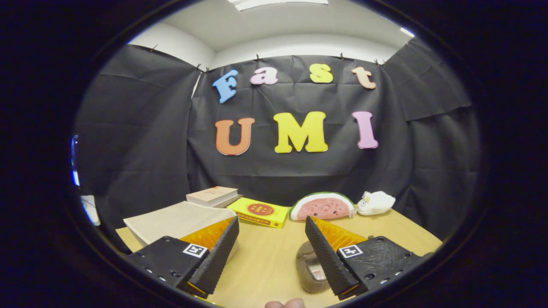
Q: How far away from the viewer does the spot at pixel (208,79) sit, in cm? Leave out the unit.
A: 106.8
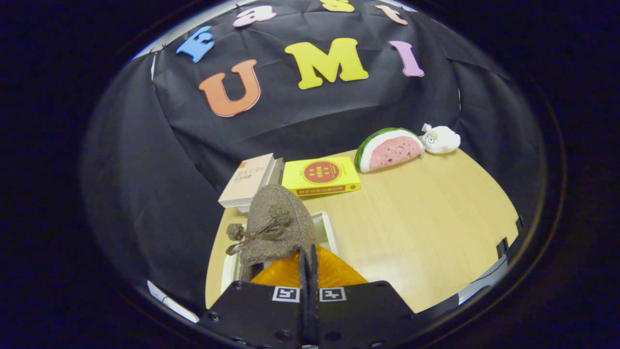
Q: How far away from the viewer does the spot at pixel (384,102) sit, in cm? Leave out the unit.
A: 69.3
